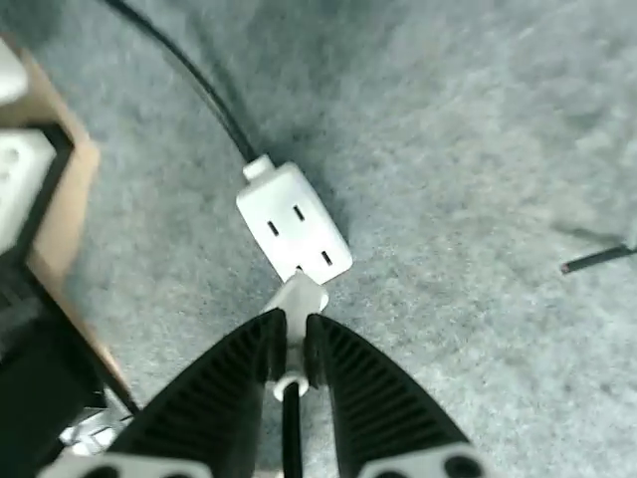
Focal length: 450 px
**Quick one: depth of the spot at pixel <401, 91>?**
7.2 in from the camera.

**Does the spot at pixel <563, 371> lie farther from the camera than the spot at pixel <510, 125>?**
Yep

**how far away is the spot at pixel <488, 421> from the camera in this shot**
Maybe 8.8 in.

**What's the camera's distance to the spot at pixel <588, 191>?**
I'd estimate 7.7 in.

